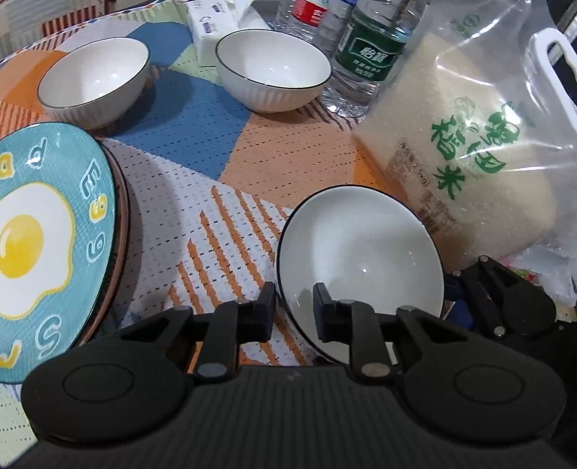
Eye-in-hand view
Query: Depth to the spot at pixel (74,145), please. (Unit: centimeters)
Result: 16.2cm.
Query: Give me the depth of the spot at pixel (365,452). (Unit: centimeters)
Result: Somewhere near 3.7cm.
Query: Please tell me the depth of the patterned tablecloth located at (233,226) as seen from the camera. (Unit: centimeters)
Result: 21.7cm, roughly.
Query: How far off is the tissue pack located at (214,28) from the patterned tablecloth located at (233,226)? (Unit: centimeters)
Result: Around 23.8cm, point to point.
Query: between the spot at pixel (443,251) and the spot at pixel (181,83) which is further from camera
Result: The spot at pixel (181,83).
Query: Determine whether the spot at pixel (405,180) is located at a distance greater than 10cm from the camera.
Result: Yep
Query: As seen in the photo, which lies farther from the camera: the tissue pack located at (214,28) or the spot at pixel (419,52)?
Result: My answer is the tissue pack located at (214,28).
Query: Range to the spot at pixel (134,188)? (Unit: centimeters)
Result: Estimated at 20.7cm.
